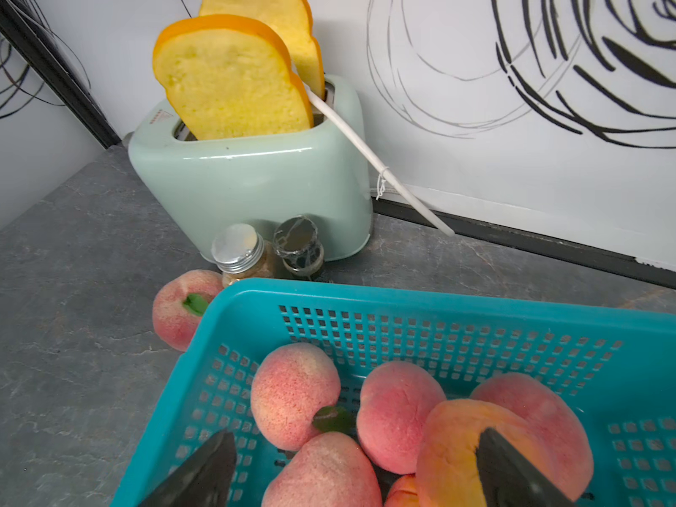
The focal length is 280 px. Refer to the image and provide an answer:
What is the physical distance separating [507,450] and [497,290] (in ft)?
0.88

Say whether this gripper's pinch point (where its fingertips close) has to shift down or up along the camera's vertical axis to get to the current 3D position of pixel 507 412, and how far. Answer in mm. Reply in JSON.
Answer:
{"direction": "down", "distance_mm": 34}

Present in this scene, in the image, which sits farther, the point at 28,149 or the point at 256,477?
the point at 28,149

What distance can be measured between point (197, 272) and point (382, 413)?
225 millimetres

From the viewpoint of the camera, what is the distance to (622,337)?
17.6 centimetres

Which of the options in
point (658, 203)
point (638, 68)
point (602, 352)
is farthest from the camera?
point (658, 203)

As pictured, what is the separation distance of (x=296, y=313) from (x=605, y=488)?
26.8 centimetres

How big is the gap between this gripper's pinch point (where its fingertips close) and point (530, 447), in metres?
0.11

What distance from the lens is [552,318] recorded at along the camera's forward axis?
180mm

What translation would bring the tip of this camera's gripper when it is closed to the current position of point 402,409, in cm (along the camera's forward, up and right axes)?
(9.9, -5.1, 3.9)

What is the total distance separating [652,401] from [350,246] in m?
0.27

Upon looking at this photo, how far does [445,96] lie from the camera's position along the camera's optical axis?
1.034 ft

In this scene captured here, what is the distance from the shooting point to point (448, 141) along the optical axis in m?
0.35

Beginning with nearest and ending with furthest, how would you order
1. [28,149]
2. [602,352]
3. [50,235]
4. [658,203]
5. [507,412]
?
[507,412] < [602,352] < [658,203] < [50,235] < [28,149]

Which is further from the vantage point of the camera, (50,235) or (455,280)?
(50,235)

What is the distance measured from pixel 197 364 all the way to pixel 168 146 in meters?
0.18

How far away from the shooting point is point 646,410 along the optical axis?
18.8cm

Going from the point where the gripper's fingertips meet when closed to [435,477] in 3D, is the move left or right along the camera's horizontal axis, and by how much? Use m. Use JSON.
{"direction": "right", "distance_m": 0.044}

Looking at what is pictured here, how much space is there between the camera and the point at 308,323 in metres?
0.25

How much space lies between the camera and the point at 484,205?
374 millimetres

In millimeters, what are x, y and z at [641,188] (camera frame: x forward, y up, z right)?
(283, 65, 328)

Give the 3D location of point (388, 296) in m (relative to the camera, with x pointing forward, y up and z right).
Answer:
(0.209, -0.030, 0.038)

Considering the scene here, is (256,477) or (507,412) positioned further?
(256,477)

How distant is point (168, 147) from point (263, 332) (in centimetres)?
17.5

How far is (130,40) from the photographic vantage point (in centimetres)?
46.3

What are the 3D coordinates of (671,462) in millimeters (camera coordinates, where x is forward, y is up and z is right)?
(169, -126, 215)

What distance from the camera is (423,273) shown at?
335mm
